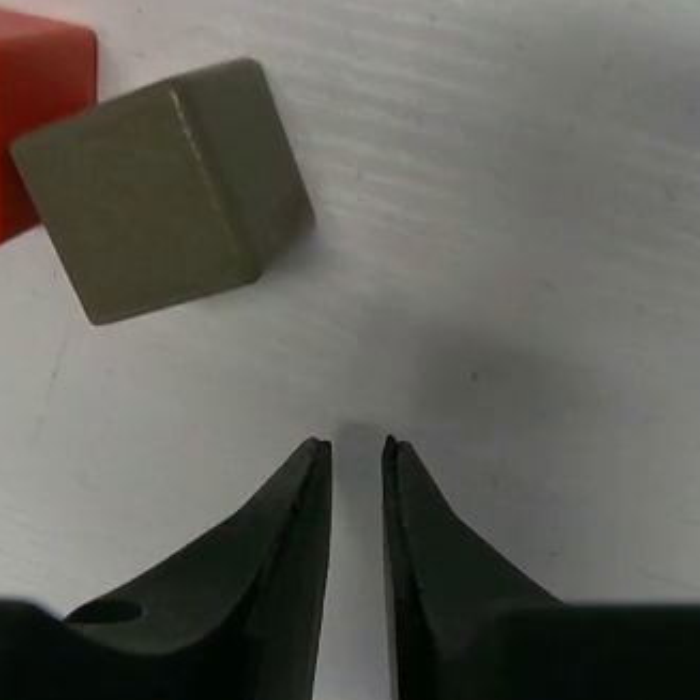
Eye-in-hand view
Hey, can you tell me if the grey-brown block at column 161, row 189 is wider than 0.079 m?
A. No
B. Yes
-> A.
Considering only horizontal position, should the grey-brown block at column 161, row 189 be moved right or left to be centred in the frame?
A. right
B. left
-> A.
